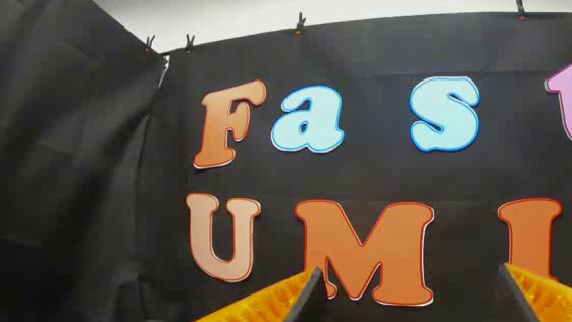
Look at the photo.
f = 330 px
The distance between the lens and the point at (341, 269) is 0.82 m.
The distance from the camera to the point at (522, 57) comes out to 0.76 m.
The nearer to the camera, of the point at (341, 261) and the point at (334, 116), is the point at (341, 261).
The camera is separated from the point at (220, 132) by 1.16 m.
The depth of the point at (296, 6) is 1.76 m.
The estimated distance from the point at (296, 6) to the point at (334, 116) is 1.17 m.
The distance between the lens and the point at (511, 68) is 0.77 m.
